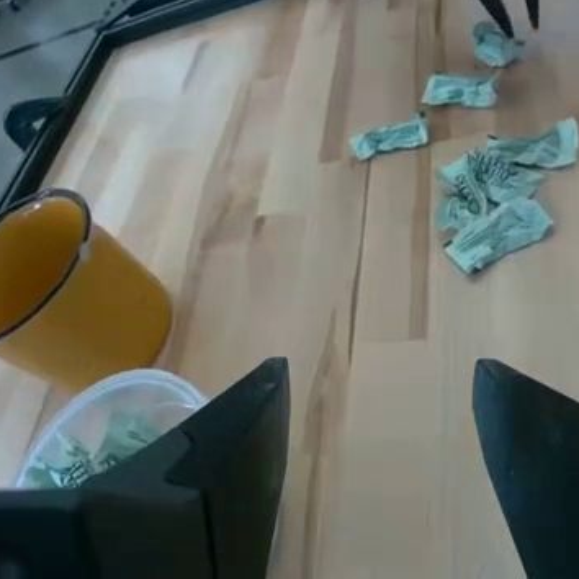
How far off are the gripper fingertips from the amber mug located at (48, 300)? Round it.
Answer: around 23 cm
